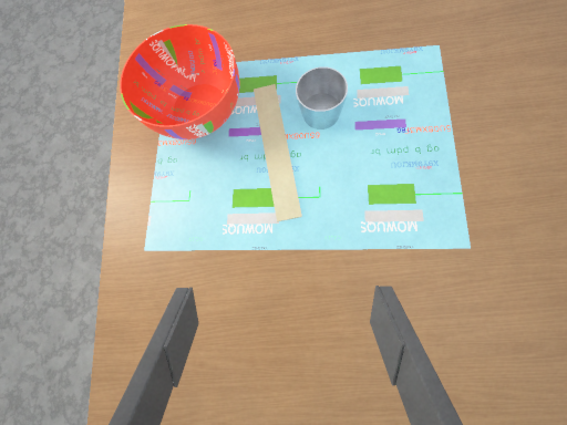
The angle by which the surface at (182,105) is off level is 0 deg.
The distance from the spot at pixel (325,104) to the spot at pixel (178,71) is 0.20 meters.
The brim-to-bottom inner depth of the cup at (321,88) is 0.04 meters.
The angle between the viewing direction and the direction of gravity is 16 deg.
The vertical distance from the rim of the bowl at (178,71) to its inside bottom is 0.06 meters.
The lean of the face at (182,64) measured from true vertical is 32 deg.
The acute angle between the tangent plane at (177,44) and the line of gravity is 10 deg.
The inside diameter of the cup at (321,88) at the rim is 0.05 meters.
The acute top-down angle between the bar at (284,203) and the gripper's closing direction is 80 deg.
